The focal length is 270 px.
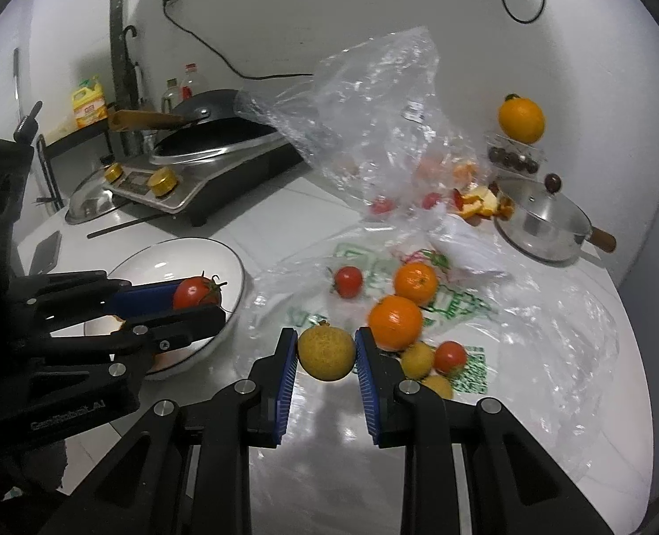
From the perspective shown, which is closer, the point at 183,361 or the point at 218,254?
the point at 183,361

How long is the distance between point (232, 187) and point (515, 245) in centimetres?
42.0

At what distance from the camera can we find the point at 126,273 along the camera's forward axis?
248 mm

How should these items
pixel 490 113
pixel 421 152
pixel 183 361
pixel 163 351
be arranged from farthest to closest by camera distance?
pixel 490 113, pixel 421 152, pixel 183 361, pixel 163 351

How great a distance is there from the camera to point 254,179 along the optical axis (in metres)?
0.42

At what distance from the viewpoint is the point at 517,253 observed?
0.31 meters

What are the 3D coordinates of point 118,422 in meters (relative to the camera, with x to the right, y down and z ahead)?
(-0.170, 0.126, 0.144)

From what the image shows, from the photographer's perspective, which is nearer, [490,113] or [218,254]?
[218,254]

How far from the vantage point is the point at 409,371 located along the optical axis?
182mm

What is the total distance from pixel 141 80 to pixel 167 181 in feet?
3.00

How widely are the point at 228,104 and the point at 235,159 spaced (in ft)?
0.69

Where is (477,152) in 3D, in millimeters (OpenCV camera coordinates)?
(319, -246, 486)

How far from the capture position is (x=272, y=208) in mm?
397

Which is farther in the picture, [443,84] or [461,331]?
[443,84]

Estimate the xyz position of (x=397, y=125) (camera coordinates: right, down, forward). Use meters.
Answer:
(0.092, -0.190, 0.325)

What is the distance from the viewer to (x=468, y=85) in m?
0.44

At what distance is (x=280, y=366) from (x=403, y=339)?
4.76 inches

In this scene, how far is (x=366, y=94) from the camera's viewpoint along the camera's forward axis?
0.975 feet

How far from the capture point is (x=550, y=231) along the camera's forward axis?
26.3 cm

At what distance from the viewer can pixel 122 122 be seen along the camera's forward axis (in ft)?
0.76

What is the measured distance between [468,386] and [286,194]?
378 mm

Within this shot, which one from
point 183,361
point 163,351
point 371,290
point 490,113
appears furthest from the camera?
point 490,113

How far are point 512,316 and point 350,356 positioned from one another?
182 mm
